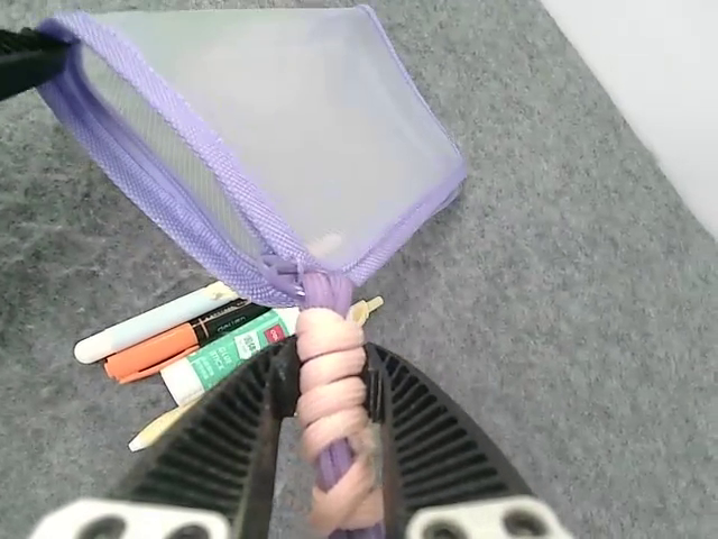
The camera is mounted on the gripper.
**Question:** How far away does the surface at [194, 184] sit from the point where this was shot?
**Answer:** In this image, the depth of the surface at [194, 184] is roughly 15.8 centimeters.

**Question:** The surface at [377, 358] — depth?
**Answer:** The camera is separated from the surface at [377, 358] by 11.9 centimeters.

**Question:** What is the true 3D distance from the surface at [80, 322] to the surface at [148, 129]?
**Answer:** The surface at [148, 129] lies at a distance from the surface at [80, 322] of about 12.0 centimeters.

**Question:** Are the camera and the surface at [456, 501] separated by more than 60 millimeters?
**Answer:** Yes

